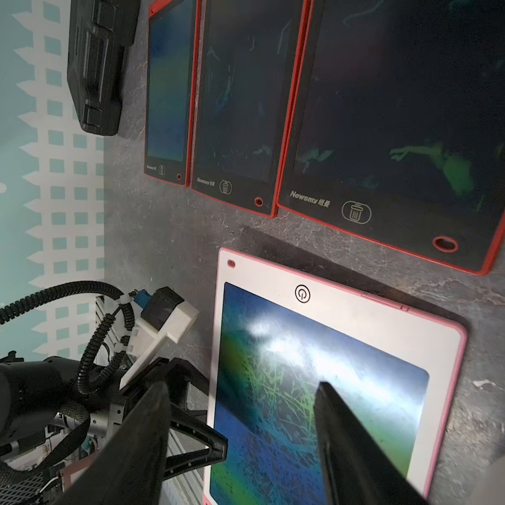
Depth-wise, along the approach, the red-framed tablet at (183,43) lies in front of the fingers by 14 inches.
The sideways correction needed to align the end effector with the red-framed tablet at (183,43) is 3 inches left.
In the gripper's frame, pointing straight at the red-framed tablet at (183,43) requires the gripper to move up.
